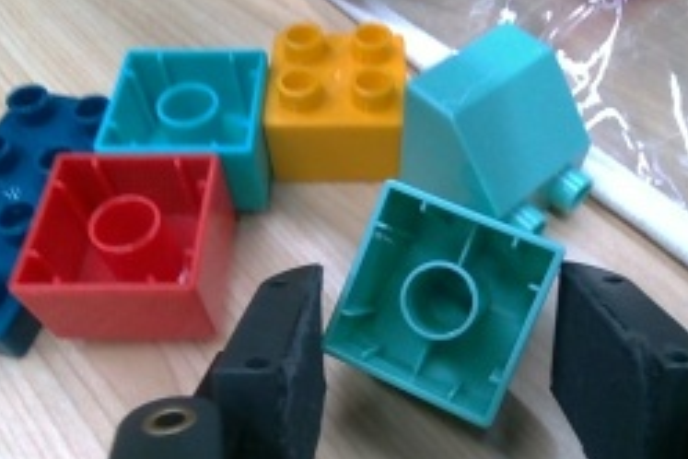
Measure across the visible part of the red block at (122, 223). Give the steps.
True size ≈ 3.6 cm
Opposite edges: (122, 156), (122, 338)
Size in the image = 338 - 156 = 182 px
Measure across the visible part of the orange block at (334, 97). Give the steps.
True size ≈ 3.6 cm
Opposite edges: (334, 34), (334, 181)
Size in the image = 181 - 34 = 147 px
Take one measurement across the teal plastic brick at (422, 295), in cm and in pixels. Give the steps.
True size ≈ 2.9 cm
Opposite edges: (352, 267), (526, 338)
Size in the image = √((526 - 352)² + (338 - 267)²) = 188 px
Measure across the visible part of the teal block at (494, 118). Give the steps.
True size ≈ 4.0 cm
Opposite edges: (409, 84), (583, 155)
Size in the image = √((583 - 409)² + (155 - 84)²) = 188 px
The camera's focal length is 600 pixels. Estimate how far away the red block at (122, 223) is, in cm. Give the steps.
Distance = focal length · true size / size in the image = 600 · 3.6 / 182 = 11.9 cm
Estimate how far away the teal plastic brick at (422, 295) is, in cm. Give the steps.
Distance = focal length · true size / size in the image = 600 · 2.9 / 188 = 9.3 cm
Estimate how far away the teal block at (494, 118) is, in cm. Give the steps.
Distance = focal length · true size / size in the image = 600 · 4.0 / 188 = 12.8 cm
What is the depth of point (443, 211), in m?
0.091
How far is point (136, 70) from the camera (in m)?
0.135
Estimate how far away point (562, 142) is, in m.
0.126
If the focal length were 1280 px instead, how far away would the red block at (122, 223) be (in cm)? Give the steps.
Distance = focal length · true size / size in the image = 1280 · 3.6 / 182 = 25.3 cm
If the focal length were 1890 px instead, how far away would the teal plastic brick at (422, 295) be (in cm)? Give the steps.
Distance = focal length · true size / size in the image = 1890 · 2.9 / 188 = 29.2 cm
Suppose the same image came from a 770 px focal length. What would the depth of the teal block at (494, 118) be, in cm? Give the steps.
Distance = focal length · true size / size in the image = 770 · 4.0 / 188 = 16.4 cm
